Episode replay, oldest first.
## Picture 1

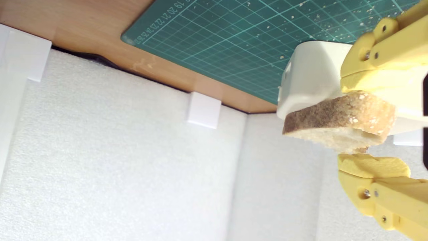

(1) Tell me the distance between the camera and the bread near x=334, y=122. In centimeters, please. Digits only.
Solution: 21.0
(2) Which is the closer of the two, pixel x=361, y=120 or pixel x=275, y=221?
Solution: pixel x=361, y=120
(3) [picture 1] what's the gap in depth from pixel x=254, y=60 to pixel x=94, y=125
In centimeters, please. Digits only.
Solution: 11.9
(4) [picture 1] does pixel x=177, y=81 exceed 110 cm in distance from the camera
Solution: Nope.
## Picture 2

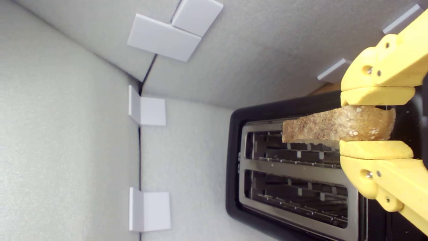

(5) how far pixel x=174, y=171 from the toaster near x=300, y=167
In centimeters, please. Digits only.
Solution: 28.5
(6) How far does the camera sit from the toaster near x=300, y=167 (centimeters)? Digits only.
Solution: 41.3
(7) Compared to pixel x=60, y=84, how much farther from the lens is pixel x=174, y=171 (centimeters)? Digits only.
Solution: 18.6
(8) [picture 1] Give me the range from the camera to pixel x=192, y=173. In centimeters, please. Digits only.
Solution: 53.8
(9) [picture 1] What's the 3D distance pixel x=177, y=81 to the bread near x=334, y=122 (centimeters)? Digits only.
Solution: 33.5
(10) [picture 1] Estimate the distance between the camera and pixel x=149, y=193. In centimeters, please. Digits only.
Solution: 48.8
